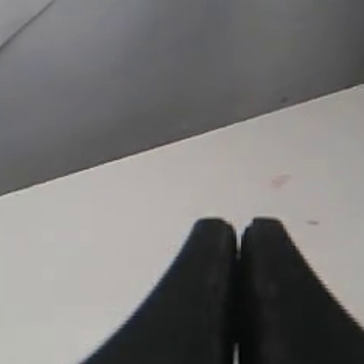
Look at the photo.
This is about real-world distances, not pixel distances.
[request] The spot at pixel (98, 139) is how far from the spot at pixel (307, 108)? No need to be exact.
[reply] roughly 28 cm
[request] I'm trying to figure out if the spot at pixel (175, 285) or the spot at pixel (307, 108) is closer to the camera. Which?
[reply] The spot at pixel (175, 285) is in front.
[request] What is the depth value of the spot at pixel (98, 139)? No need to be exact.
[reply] Looks like 88 cm.
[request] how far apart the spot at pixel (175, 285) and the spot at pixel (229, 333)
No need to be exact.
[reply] Approximately 1 cm.
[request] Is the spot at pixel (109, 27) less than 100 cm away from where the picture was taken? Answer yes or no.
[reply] Yes.
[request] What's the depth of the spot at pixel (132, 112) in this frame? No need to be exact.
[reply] That's 86 cm.
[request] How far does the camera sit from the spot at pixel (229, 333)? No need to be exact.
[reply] Its depth is about 10 cm.
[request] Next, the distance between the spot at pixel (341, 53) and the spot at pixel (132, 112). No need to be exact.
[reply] Just about 24 cm.
